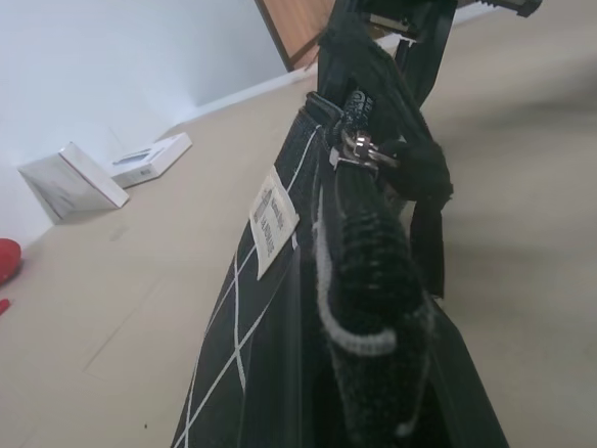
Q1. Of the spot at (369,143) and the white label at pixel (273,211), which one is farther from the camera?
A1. The white label at pixel (273,211)

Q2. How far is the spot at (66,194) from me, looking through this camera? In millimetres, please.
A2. Roughly 587 mm

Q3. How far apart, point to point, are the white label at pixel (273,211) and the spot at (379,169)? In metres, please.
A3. Roughly 0.056 m

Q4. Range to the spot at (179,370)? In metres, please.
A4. Roughly 0.220 m

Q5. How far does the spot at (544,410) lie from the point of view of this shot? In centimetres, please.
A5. Roughly 12.6 cm

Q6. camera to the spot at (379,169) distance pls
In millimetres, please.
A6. Roughly 79 mm

